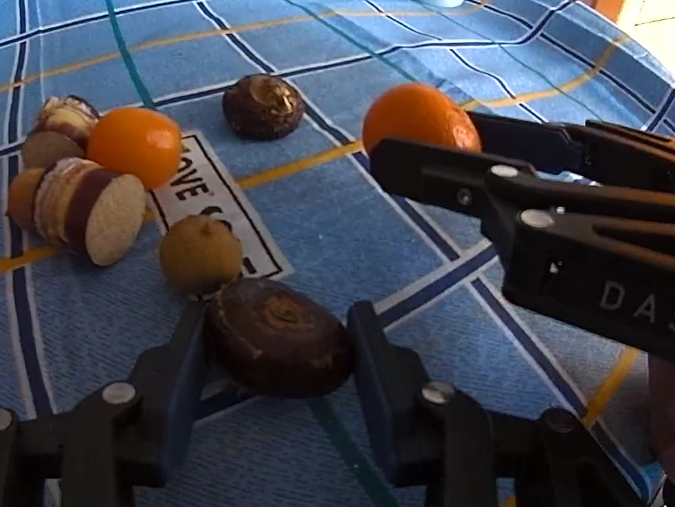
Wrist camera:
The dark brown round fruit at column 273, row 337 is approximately 4.2 cm in width.
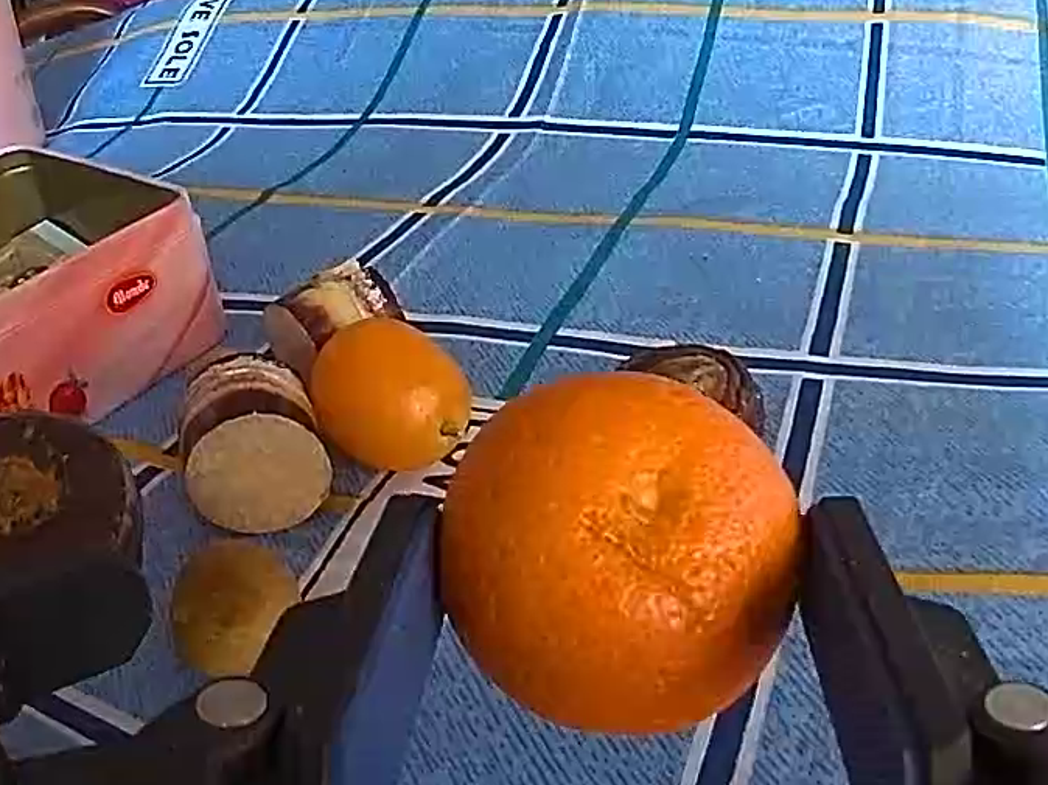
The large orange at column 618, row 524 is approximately 4.3 cm in width.
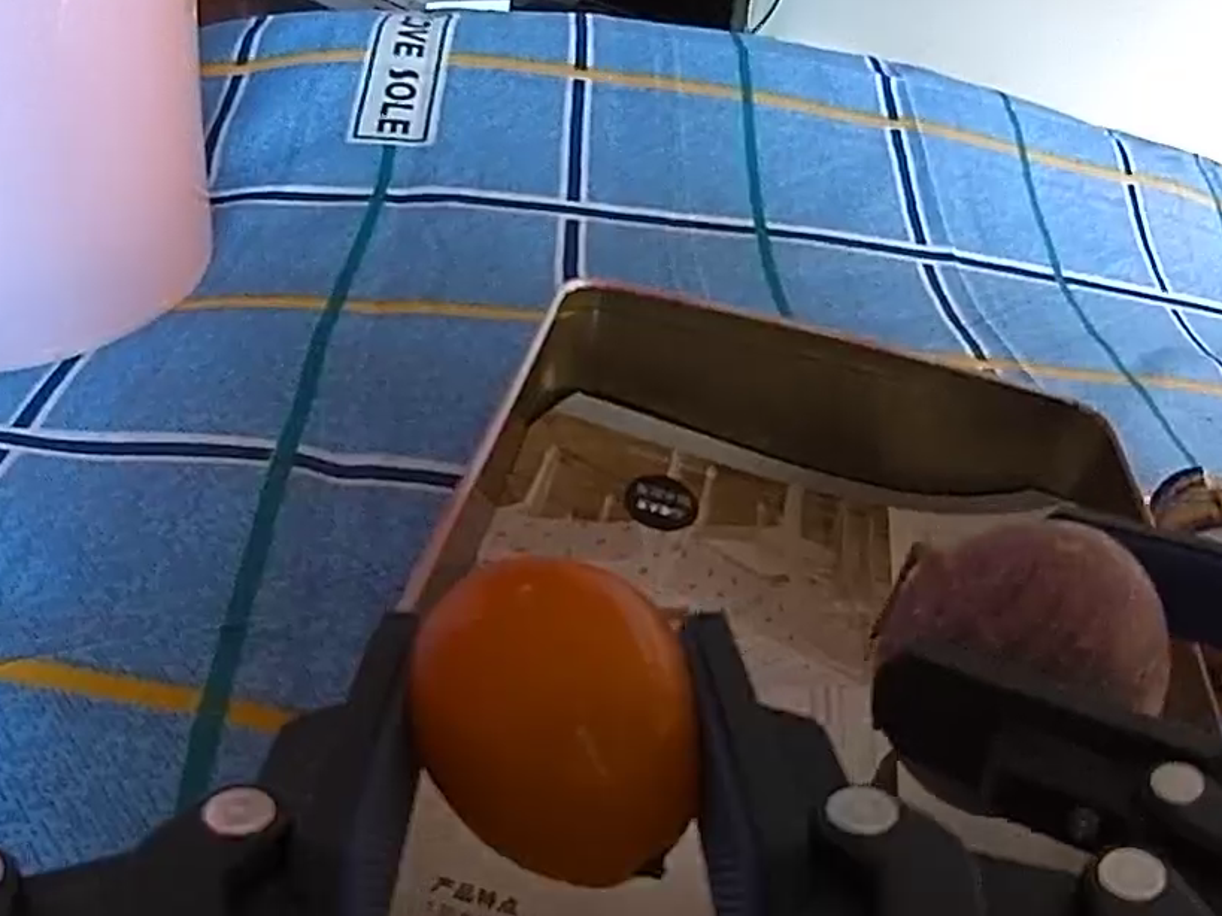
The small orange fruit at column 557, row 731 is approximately 3.2 cm in width.
